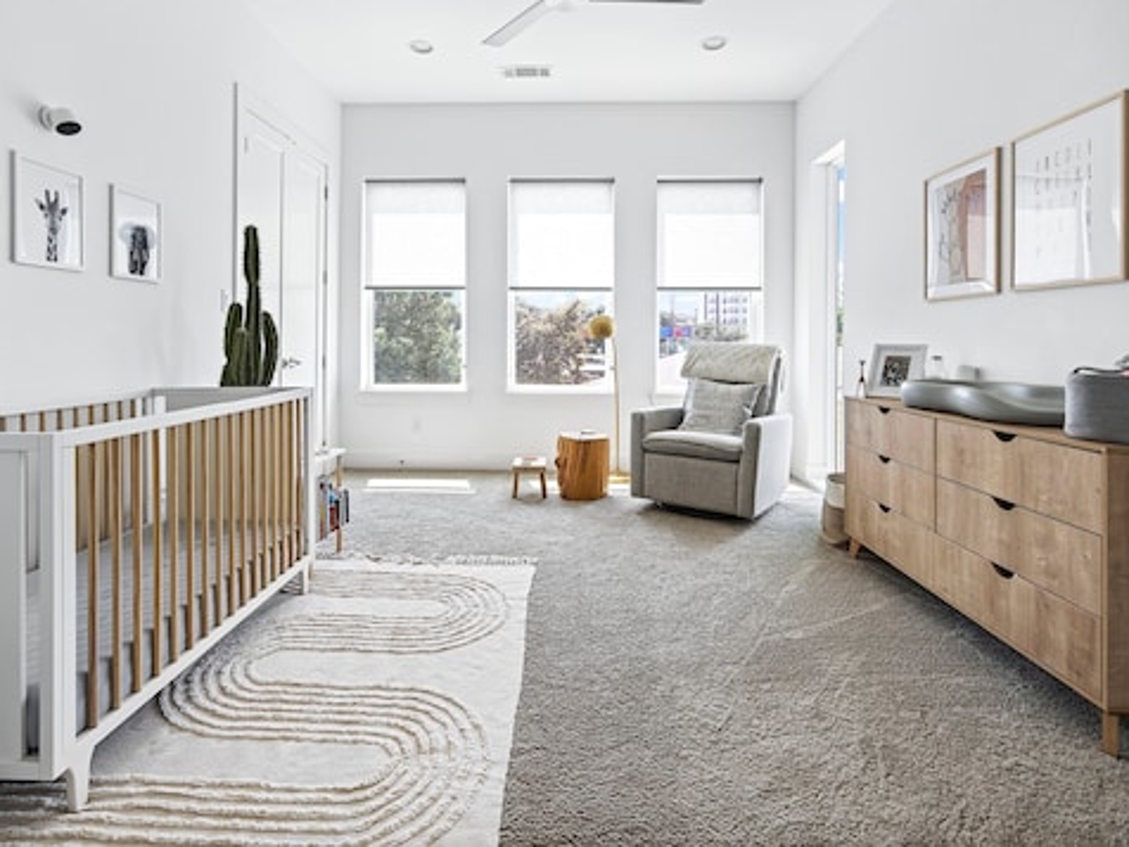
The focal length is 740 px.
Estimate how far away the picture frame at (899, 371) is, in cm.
339.5
